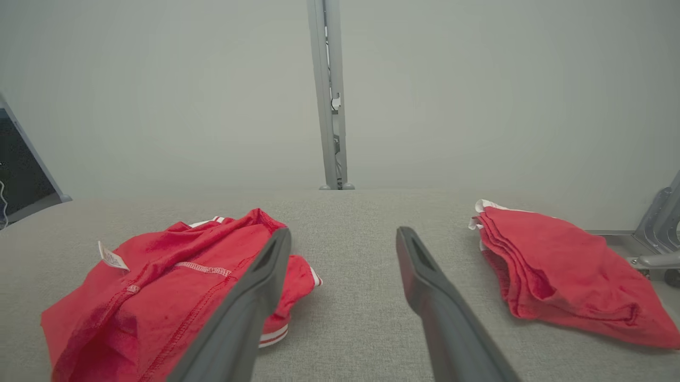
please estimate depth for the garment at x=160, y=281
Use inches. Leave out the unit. 8.8
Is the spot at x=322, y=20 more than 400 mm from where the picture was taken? Yes
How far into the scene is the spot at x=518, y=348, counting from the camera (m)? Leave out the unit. 0.222
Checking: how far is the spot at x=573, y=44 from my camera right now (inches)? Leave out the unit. 22.6
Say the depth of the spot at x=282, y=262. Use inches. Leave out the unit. 3.6
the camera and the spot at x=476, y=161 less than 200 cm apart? Yes
